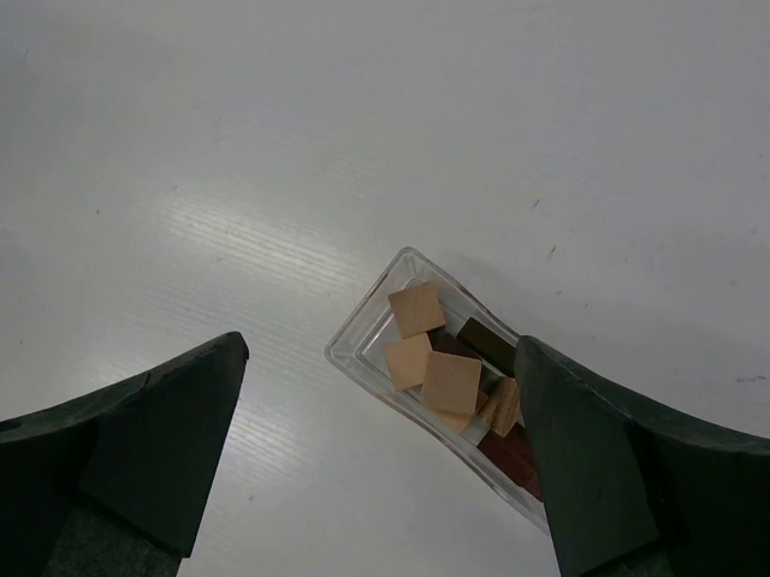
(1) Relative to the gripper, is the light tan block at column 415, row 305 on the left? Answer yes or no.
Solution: No.
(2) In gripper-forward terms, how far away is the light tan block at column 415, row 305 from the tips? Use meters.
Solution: 0.102
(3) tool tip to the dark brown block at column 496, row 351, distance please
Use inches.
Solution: 6.2
